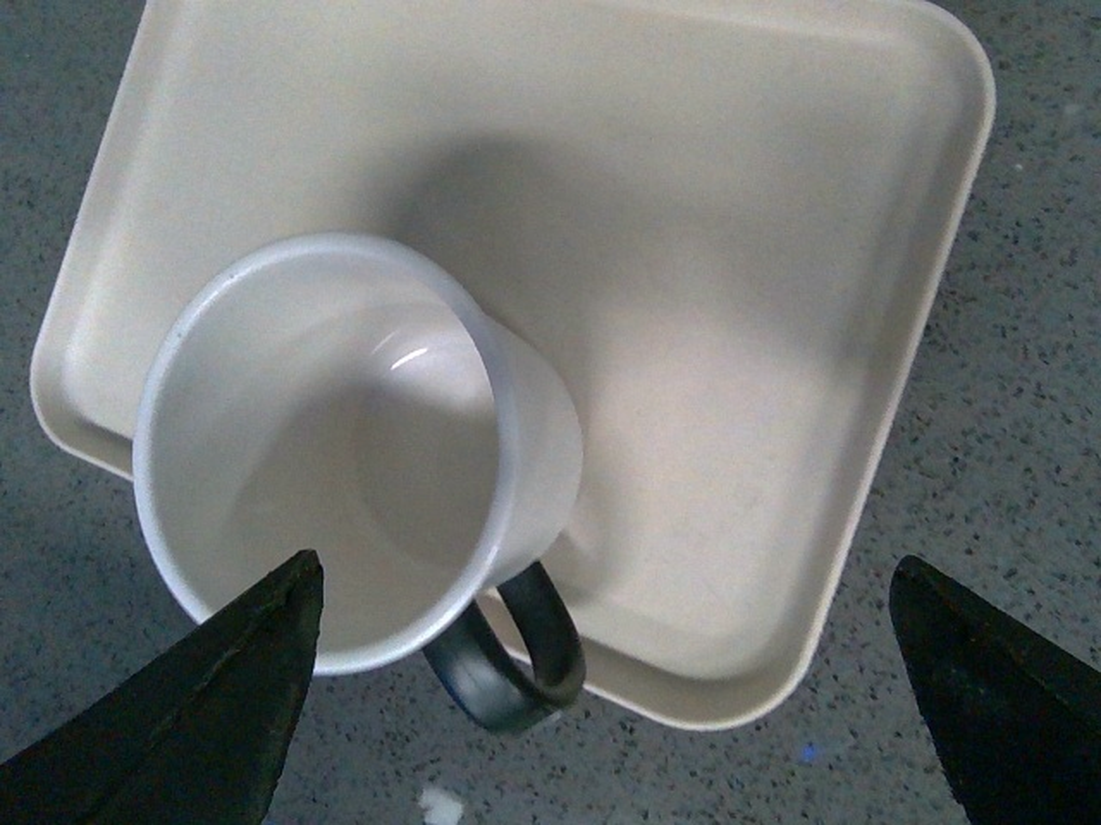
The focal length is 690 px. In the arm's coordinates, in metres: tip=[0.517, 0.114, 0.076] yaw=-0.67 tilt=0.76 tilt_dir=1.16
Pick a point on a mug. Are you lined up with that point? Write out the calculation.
Mug: at (338, 408)
Where the gripper would land, going straight down: (661, 571)
Error right in the image ≈ -0.100 m
Error up in the image ≈ 0.049 m
Image right, in the arm's axes = (cos(yaw), sin(yaw)) = (cos(-0.67), sin(-0.67)) = (0.784, -0.621)
Image up, in the arm's axes = (-sin(yaw), cos(yaw)) = (0.621, 0.784)
Move = error right × image right + error up × image up = -0.100 × (0.784, -0.621) + 0.049 × (0.621, 0.784) = (-0.048, 0.101) m
New position = tip + move = (0.517, 0.114) + (-0.048, 0.101) = (0.469, 0.215) m
Distance to move = √((-0.048)² + 0.101²) = 0.112 m
Lined up (within 0.02 m)? 0.112 ≥ 0.02, so no
